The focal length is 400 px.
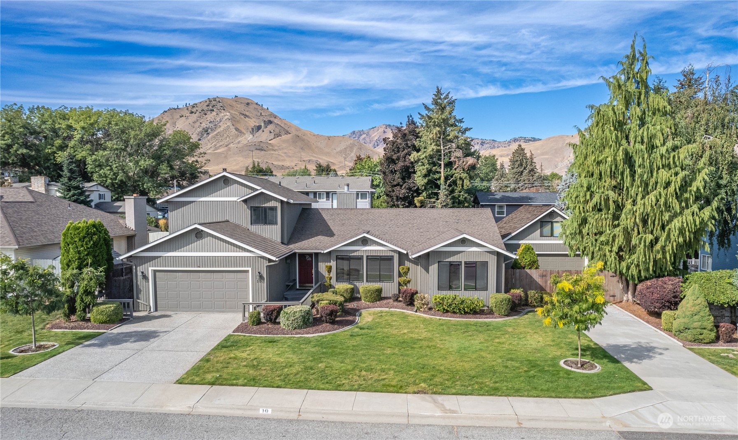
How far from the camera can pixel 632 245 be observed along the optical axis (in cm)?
1877

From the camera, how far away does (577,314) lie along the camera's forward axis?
12000 millimetres

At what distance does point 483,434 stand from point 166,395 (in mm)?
8267

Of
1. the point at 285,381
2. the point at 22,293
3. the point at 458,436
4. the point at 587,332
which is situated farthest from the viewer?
the point at 587,332

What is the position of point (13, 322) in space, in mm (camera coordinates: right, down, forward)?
(-15330, 4418, 17078)

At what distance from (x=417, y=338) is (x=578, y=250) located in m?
11.7

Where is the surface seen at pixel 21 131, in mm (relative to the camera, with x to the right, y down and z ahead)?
(-43732, -11192, 49875)

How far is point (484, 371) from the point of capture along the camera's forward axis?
39.8 ft

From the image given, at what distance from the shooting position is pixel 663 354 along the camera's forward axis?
13.8 metres

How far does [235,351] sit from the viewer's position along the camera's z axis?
45.4 feet

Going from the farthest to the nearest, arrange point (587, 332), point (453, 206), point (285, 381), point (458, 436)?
1. point (453, 206)
2. point (587, 332)
3. point (285, 381)
4. point (458, 436)

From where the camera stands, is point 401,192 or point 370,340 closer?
point 370,340

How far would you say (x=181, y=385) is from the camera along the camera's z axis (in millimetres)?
11273

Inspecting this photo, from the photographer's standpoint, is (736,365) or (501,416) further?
(736,365)

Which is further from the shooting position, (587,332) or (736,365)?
(587,332)

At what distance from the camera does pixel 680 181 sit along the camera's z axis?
17.2 meters

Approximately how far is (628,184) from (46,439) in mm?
22370

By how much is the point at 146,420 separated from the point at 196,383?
1.82 meters

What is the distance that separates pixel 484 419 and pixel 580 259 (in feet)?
64.8

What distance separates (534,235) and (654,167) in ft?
29.0

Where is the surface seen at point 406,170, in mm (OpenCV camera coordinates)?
(4262, -5606, 44594)

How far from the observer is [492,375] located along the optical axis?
468 inches

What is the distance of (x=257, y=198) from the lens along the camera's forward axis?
74.2ft
